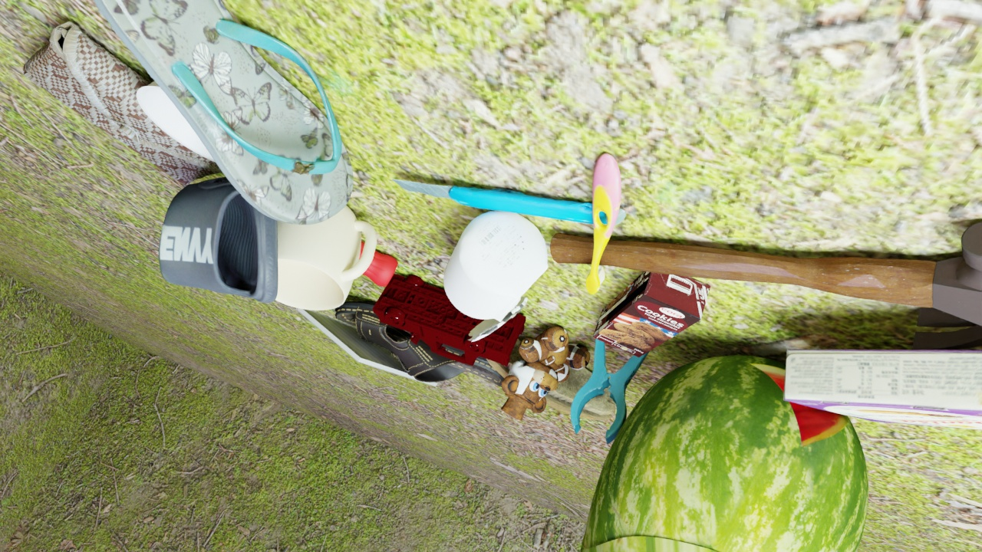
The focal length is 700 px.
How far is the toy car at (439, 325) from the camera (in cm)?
82.8
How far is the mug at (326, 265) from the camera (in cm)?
71.1
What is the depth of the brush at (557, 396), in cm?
89.2
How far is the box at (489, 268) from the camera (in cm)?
64.8
